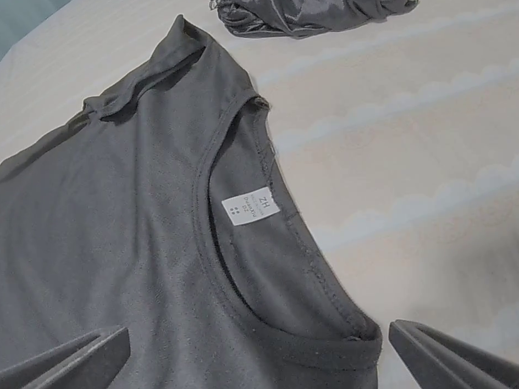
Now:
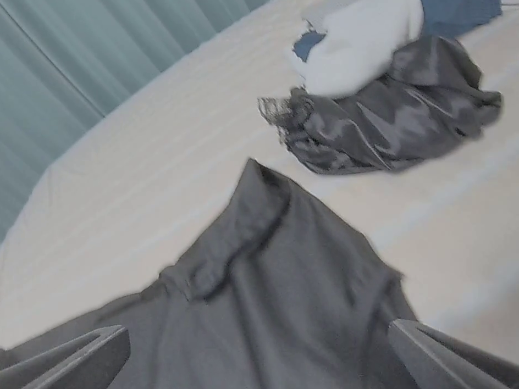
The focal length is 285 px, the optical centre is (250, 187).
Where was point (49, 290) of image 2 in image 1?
out of view
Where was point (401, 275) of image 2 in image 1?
[266, 104]
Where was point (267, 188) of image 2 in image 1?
[184, 36]
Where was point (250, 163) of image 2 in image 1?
[179, 18]
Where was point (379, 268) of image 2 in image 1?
[246, 91]
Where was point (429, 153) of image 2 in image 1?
[331, 25]
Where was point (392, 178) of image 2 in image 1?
[293, 41]
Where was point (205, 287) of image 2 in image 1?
[115, 109]
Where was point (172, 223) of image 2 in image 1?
[109, 73]
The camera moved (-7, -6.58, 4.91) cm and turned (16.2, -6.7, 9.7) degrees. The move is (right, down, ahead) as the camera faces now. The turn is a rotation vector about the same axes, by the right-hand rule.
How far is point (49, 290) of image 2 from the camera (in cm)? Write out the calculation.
In image 1: out of view, so can't triangulate
Depth by eye ≈ 44.3 cm
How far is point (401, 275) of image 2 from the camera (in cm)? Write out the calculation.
In image 1: (266, 104)
Lens distortion: too large to triangulate
Depth by eye ≈ 17.7 cm
